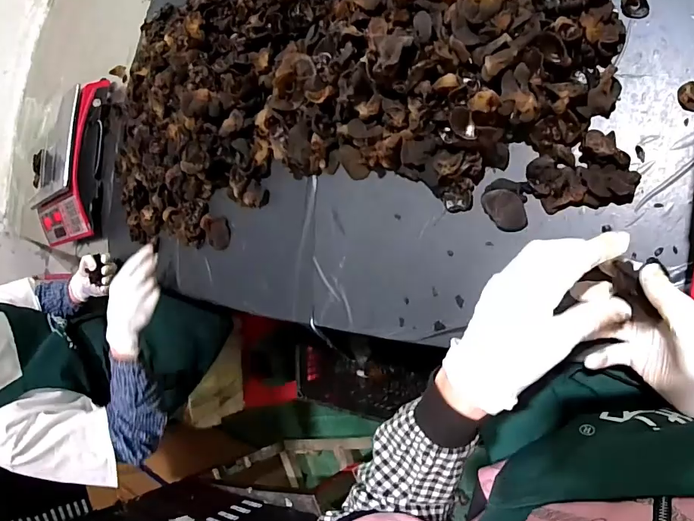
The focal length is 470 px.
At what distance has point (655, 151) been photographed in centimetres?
34.9

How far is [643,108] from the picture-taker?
35.3 cm

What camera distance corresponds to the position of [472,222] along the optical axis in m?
0.452

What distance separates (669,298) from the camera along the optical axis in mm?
267

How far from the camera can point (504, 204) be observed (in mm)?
410

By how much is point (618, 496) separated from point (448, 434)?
0.476 feet

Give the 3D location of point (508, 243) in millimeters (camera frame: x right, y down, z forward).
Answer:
(156, -16, 434)

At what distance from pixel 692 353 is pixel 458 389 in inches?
6.71

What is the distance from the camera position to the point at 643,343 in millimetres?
320

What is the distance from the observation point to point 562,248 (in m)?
0.305

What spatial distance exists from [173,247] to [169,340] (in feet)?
0.936

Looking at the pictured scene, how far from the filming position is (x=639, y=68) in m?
0.354

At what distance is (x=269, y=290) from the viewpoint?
60.7 cm

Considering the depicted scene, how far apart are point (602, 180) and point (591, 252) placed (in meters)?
0.107

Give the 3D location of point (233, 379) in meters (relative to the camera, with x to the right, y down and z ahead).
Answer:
(-0.288, 0.284, 1.085)

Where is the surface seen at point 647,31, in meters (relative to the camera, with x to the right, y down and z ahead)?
(0.285, -0.228, 0.348)
